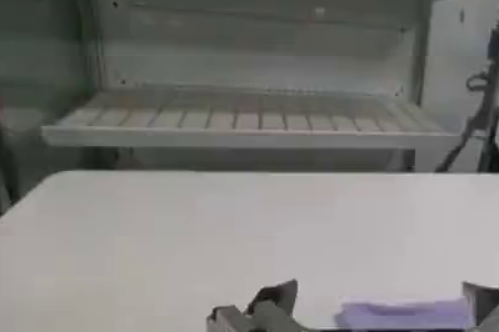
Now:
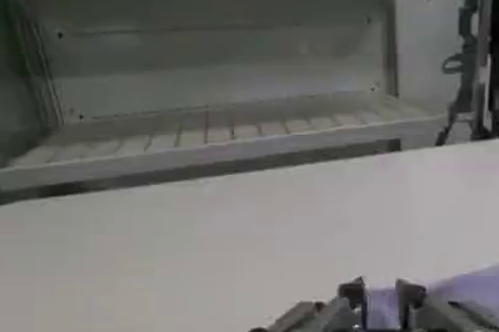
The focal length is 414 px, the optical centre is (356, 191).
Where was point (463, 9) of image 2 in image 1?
[495, 31]
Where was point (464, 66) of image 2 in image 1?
[486, 87]
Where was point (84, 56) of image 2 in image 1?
[134, 27]
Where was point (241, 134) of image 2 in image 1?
[268, 124]
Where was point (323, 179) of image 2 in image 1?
[334, 189]
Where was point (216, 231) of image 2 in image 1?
[239, 225]
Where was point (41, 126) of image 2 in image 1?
[88, 87]
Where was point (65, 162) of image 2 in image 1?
[107, 128]
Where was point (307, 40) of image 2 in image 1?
[342, 40]
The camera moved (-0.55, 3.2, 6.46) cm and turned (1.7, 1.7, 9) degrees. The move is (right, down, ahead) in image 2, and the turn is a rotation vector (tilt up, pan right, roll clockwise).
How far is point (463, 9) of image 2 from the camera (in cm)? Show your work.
Same point in image 1: (495, 31)
Lens distortion: small
Without the rotation = (495, 31) rotated by (-1.7, -1.7, -9) degrees = (455, 28)
Disparity in y = 28 - 9 = 19 px
Pixels from centre = 28 - 191 = -163 px
Depth = (focal length · move down - pixels from centre · move ahead) / disparity = (414 · 3.2 - (-163) · 6.46) / 19 = (1324.8 - (-1052.98)) / 19 = 2377.78 / 19 = 125.1 cm
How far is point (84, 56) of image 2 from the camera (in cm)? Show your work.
Same point in image 1: (134, 27)
Lens distortion: small
Without the rotation = (134, 27) rotated by (-1.7, -1.7, -9) degrees = (98, 76)
Disparity in y = 76 - 56 = 20 px
Pixels from centre = 76 - 191 = -115 px
Depth = (focal length · move down - pixels from centre · move ahead) / disparity = (414 · 3.2 - (-115) · 6.46) / 20 = (1324.8 - (-742.9)) / 20 = 2067.7 / 20 = 103.4 cm
